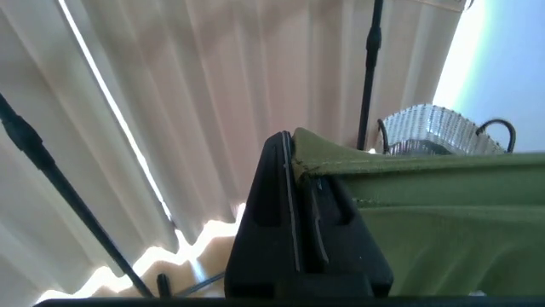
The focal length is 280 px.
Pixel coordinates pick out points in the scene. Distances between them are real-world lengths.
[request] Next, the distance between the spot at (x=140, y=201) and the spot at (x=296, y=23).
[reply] 30.8 inches
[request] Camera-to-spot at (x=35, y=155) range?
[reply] 17.3 inches
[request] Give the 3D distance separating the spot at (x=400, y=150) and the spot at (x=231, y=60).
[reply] 29.8 inches
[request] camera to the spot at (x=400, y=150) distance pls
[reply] 44.3 inches
